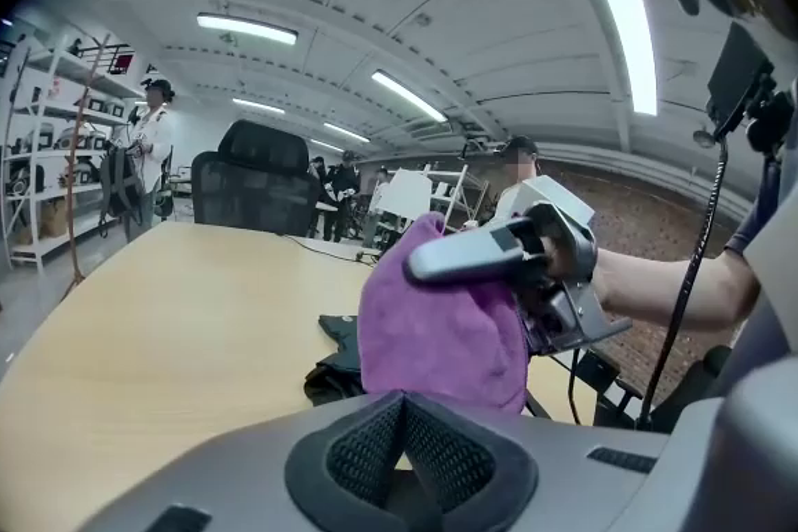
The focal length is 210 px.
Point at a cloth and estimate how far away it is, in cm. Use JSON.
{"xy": [454, 341], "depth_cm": 11.9}
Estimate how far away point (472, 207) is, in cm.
333.9
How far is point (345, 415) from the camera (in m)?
0.079
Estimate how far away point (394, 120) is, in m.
3.631
